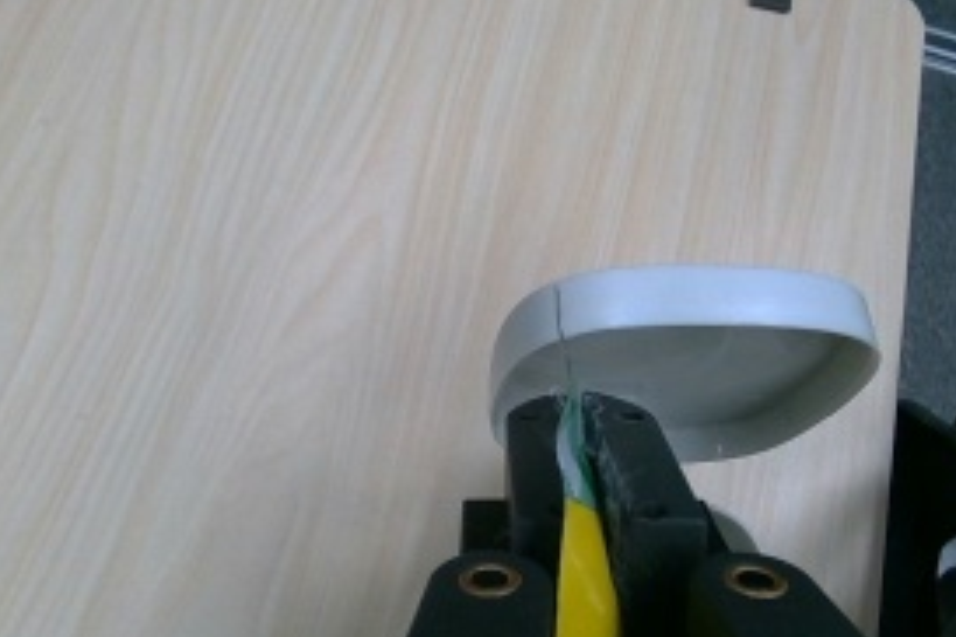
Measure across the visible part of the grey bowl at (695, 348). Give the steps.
Real size ~ 7.3 cm
Edge pixels: (492, 364), (877, 364)
Size in pixels = 877 - 492 = 385 px
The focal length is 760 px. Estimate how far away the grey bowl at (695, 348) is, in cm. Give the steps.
Depth = focal length * real size / size in pixels = 760 * 7.3 / 385 = 14.4 cm
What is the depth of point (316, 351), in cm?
30.9
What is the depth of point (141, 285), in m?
0.311
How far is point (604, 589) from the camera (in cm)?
8.4
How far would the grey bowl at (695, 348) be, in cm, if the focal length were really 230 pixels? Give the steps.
Depth = focal length * real size / size in pixels = 230 * 7.3 / 385 = 4.4 cm
